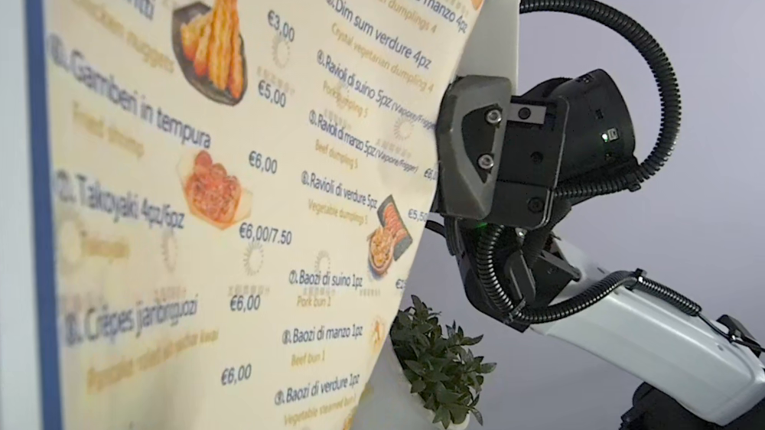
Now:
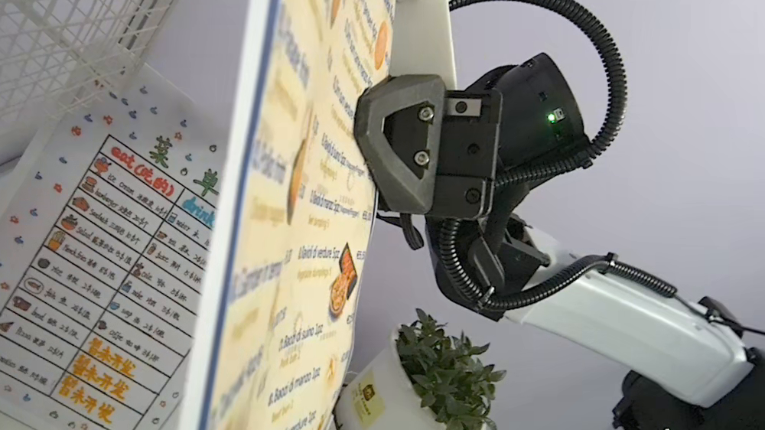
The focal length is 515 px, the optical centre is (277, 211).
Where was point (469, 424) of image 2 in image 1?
[455, 413]
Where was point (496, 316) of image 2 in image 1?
moved
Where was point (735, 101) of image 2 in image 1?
[747, 116]
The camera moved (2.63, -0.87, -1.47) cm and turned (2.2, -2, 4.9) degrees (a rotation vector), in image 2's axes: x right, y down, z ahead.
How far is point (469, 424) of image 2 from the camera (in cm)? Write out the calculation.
Match in image 1: (455, 413)
Lens distortion: small, but non-square pixels can throw off triangulation
Estimated depth ~ 62.8 cm
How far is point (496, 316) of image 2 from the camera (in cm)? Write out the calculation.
Match in image 1: it moved, so can't triangulate
Estimated depth ~ 38.5 cm
